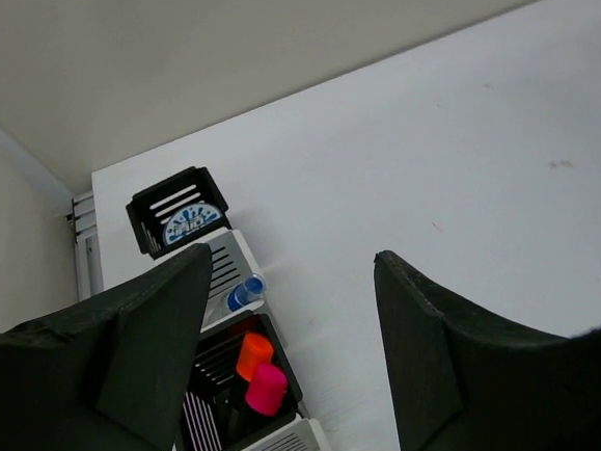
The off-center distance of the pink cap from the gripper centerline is 22 mm to the left.
